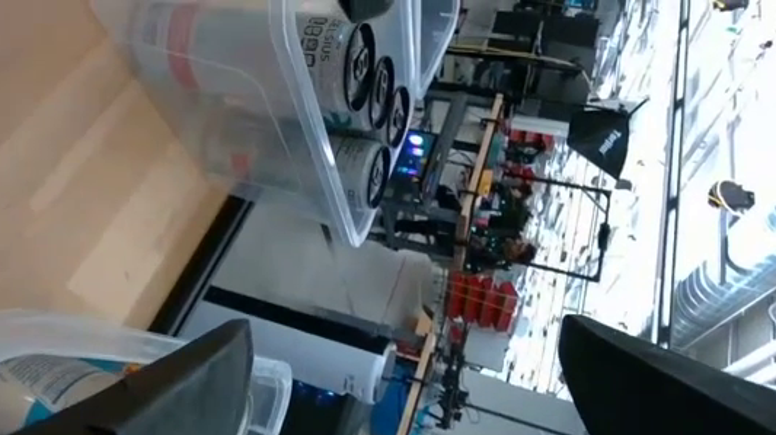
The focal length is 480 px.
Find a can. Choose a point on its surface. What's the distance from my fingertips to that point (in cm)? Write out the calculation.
Where the fingertips would meet: at (399, 340), depth ≈ 10.9 cm
Can: at (361, 153), depth ≈ 36.5 cm
Ahead = object depth - fingertip depth = 36.5 - 10.9 = 25.6 cm
Right of the fingertips ≈ -0.4 cm
Down from the fingertips ≈ -10.0 cm
Total distance = √(ahead² + right² + down²) = √(25.6² + (-0.4)² + (-10.0)²) = 27.5 cm
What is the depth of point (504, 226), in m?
3.459
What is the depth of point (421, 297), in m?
4.459
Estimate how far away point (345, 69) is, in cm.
27.8
